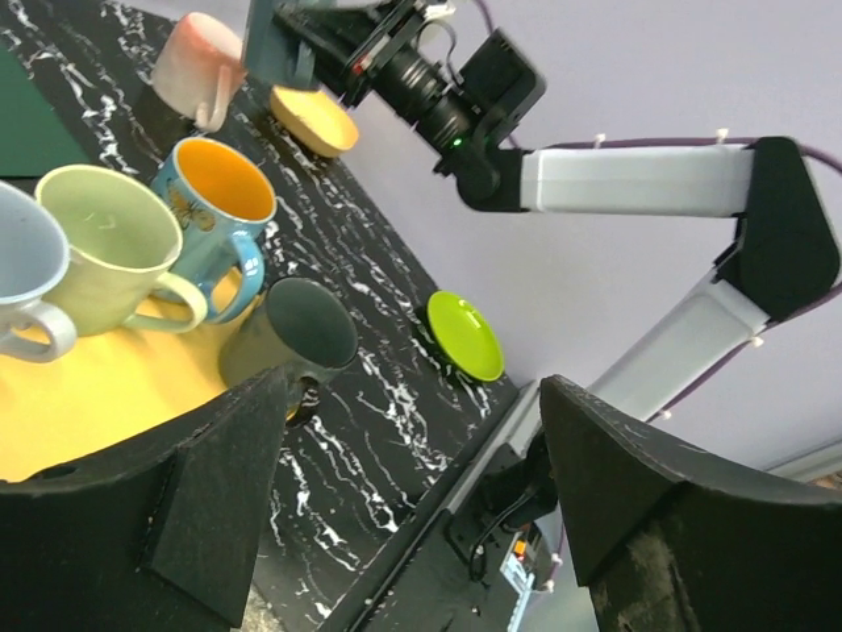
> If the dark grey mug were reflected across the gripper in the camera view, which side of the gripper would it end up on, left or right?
Right
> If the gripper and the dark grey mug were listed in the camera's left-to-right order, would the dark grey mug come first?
Yes
